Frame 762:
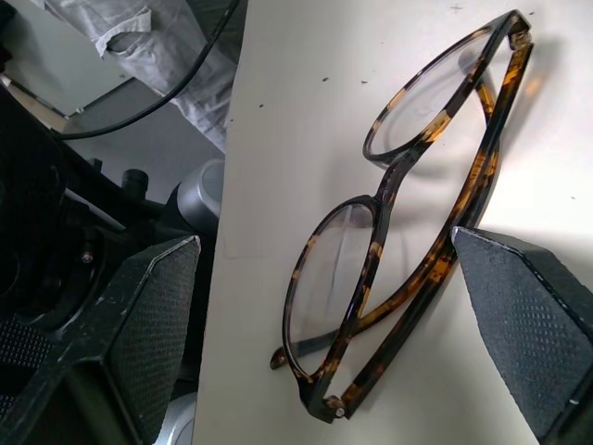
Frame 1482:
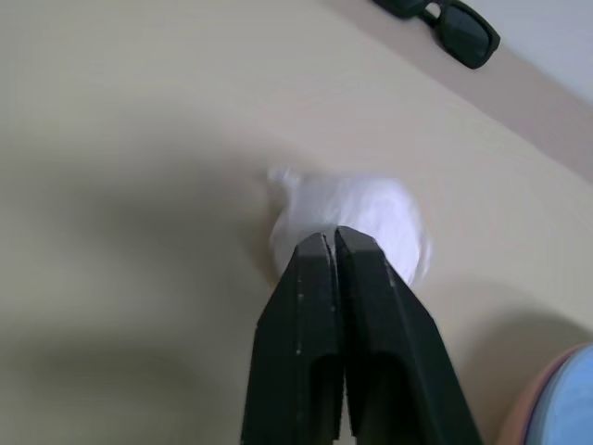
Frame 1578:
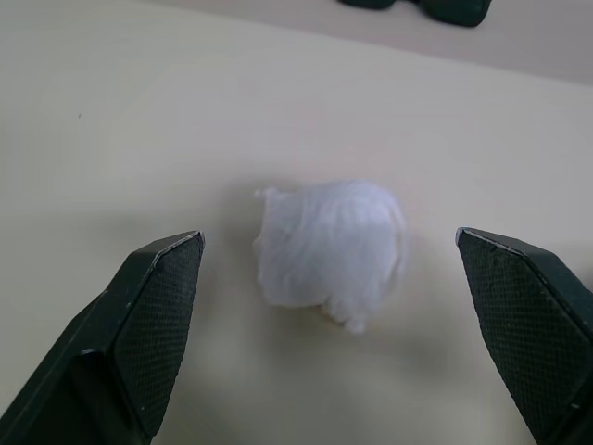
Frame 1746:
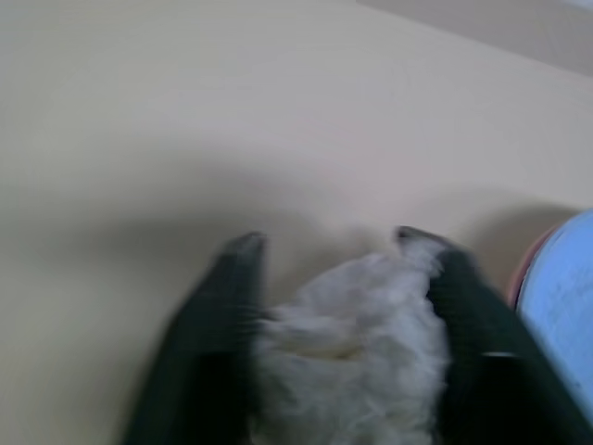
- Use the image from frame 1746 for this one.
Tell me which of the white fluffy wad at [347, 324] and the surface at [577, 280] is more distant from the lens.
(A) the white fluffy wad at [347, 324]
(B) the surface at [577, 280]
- (B) the surface at [577, 280]
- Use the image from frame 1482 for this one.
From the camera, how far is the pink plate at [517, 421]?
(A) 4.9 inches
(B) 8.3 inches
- (A) 4.9 inches
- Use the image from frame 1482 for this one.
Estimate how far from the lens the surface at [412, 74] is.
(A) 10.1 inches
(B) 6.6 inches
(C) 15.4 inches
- (A) 10.1 inches
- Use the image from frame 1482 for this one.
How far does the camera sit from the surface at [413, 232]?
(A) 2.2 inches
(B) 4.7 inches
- (B) 4.7 inches
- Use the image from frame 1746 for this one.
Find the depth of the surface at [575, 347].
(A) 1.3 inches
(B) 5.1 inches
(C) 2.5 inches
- (B) 5.1 inches
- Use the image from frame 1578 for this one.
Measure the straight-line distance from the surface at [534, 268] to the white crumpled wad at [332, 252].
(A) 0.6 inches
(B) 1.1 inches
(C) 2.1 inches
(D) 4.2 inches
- (C) 2.1 inches
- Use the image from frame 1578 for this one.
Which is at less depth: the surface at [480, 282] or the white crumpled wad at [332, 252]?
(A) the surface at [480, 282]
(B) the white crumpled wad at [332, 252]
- (A) the surface at [480, 282]
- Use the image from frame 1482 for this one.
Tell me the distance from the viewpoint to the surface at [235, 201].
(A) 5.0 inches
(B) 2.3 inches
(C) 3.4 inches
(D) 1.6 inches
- (A) 5.0 inches
